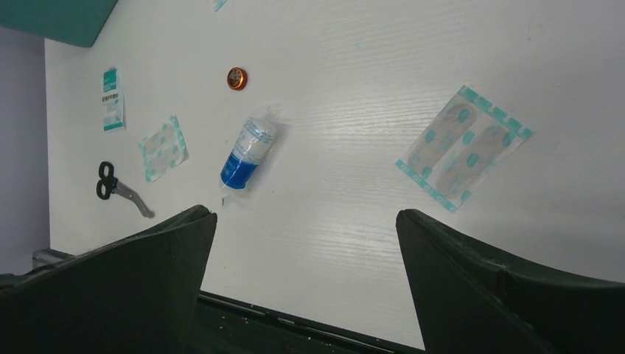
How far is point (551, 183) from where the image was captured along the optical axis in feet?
0.78

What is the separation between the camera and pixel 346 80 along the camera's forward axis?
1.025ft

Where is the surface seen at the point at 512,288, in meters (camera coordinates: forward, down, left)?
(0.067, 0.024, -0.043)

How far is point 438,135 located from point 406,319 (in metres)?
0.17

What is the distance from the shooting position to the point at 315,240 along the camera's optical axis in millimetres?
335

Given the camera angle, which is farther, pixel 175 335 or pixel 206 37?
pixel 206 37

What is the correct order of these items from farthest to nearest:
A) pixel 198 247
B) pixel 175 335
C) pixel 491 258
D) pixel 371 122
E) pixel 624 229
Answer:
1. pixel 371 122
2. pixel 624 229
3. pixel 198 247
4. pixel 175 335
5. pixel 491 258

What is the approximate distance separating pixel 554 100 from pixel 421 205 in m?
0.13

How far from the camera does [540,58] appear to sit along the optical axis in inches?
9.36

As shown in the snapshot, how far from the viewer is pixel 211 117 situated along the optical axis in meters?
0.40

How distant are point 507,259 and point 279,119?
0.29 m

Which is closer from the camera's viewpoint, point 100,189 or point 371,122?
point 371,122

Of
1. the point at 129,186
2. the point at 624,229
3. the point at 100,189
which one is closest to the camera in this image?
the point at 624,229

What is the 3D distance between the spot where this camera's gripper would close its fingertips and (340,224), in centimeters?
17.7

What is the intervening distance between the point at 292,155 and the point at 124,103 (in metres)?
0.31

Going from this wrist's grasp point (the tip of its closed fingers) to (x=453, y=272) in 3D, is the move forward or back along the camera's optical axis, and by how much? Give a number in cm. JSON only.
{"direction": "back", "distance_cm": 5.6}

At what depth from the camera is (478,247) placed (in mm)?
95

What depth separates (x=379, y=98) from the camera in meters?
0.30

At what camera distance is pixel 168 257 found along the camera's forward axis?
0.10 meters

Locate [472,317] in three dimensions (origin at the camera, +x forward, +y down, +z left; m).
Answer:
(0.083, 0.037, -0.043)

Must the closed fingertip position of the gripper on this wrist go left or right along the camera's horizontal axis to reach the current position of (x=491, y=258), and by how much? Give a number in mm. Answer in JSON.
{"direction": "right", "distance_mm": 52}

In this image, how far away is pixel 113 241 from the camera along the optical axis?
510mm

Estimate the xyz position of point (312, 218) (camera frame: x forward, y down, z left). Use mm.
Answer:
(335, 45, -3)

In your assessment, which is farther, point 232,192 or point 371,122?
point 232,192

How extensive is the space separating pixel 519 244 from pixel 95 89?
619mm

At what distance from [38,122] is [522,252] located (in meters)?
0.82

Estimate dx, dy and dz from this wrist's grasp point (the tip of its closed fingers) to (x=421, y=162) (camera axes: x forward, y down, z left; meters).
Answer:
(0.132, -0.030, -0.101)
